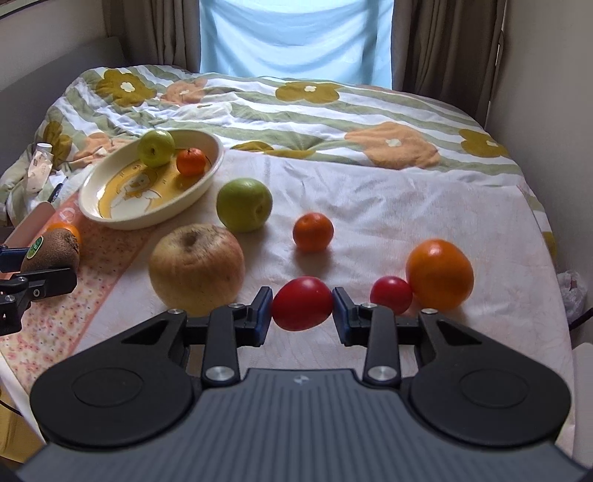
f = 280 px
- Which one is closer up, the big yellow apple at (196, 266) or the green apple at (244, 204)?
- Looks like the big yellow apple.
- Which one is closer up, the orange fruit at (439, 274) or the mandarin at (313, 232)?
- Looks like the orange fruit.
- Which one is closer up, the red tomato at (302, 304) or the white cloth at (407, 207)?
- Looks like the red tomato.
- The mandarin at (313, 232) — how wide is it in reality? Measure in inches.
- roughly 1.4 in
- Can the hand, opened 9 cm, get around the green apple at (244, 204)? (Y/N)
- Y
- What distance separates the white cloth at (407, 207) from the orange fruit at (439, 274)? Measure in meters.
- Close to 0.126 m.
